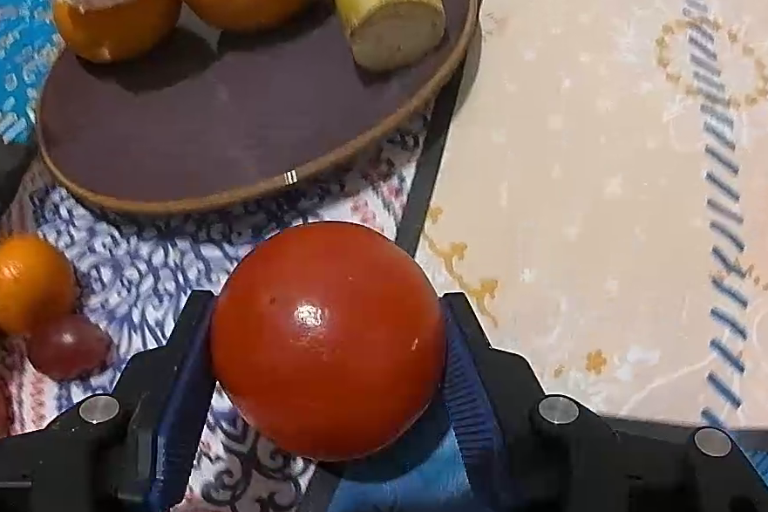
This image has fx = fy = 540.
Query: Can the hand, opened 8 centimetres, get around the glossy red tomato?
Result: Yes.
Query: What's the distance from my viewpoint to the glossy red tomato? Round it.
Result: 9 centimetres.
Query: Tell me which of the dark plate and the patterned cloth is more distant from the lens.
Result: The dark plate.
